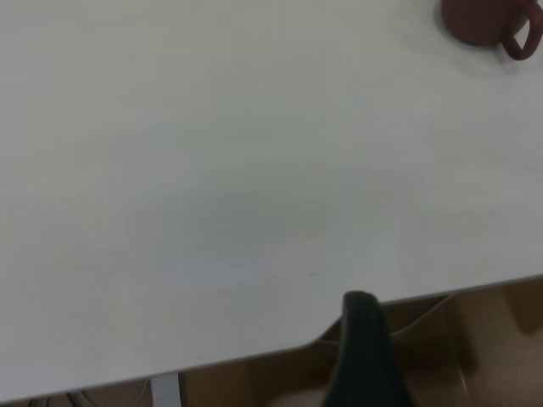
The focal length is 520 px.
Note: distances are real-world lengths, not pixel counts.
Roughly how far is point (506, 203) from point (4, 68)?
1.785 feet

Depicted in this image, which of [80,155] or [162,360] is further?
[80,155]

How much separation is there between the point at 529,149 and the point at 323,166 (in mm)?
206

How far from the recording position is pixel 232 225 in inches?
19.81

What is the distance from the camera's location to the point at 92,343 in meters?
0.467

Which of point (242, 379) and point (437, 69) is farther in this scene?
point (242, 379)

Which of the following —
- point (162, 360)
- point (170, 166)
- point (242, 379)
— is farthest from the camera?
point (242, 379)

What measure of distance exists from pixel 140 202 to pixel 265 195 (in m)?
0.123

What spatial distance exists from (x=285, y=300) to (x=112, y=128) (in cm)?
25.5

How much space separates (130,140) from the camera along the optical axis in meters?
0.539

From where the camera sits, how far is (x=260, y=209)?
0.509m

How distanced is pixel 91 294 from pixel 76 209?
8.8cm

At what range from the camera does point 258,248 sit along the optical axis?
0.494 m

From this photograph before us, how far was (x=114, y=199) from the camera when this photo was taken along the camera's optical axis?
516 mm

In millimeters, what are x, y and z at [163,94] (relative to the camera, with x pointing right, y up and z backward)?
(-122, 123, -558)

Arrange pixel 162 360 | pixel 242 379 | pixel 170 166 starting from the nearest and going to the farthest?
pixel 162 360 → pixel 170 166 → pixel 242 379

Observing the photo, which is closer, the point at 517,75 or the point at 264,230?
the point at 264,230

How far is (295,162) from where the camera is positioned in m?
0.526

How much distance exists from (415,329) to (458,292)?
3.253 feet

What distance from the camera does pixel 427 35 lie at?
57.8 cm

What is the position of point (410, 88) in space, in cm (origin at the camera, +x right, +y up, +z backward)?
(14.1, 12.9, -55.4)

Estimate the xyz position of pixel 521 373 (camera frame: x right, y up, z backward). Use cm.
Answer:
(63.7, -42.9, -137.1)

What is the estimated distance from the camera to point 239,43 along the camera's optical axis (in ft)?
1.901
